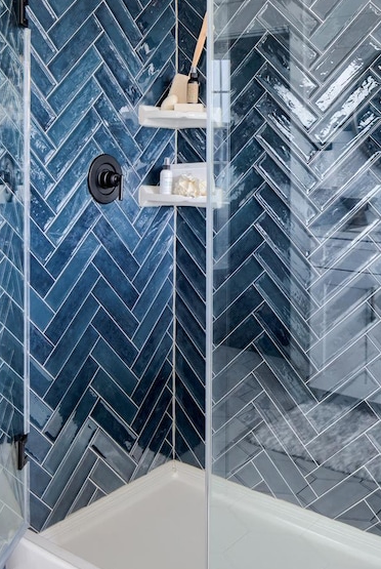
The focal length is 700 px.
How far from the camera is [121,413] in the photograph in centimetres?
288

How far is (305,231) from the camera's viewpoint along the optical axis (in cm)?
185

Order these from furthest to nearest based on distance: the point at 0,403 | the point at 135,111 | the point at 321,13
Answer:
1. the point at 135,111
2. the point at 0,403
3. the point at 321,13

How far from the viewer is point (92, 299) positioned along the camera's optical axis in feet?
8.82

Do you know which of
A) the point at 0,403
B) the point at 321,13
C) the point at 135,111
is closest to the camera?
the point at 321,13

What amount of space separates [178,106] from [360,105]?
1175 mm

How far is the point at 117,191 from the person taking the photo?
2.72 metres

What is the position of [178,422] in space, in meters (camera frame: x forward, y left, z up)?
(3.16, 0.05, -0.62)

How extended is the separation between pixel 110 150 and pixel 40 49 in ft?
1.58

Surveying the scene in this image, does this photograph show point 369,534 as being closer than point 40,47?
Yes

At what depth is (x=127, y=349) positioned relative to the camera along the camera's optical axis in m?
2.87

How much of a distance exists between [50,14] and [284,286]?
1.31m

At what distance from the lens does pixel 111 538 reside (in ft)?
8.78

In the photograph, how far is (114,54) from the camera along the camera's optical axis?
8.76 feet

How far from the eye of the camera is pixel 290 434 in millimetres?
1947

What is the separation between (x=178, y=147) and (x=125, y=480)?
4.76ft

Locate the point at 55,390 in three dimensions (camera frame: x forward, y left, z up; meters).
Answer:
(2.56, 0.50, -0.39)

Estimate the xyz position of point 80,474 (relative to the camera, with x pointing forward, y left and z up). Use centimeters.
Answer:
(270, 43, -74)

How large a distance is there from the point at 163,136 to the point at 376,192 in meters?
1.42

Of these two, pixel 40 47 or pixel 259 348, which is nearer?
pixel 259 348

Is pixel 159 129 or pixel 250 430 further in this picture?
pixel 159 129

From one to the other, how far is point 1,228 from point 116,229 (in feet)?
2.18

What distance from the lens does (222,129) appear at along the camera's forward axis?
6.16ft
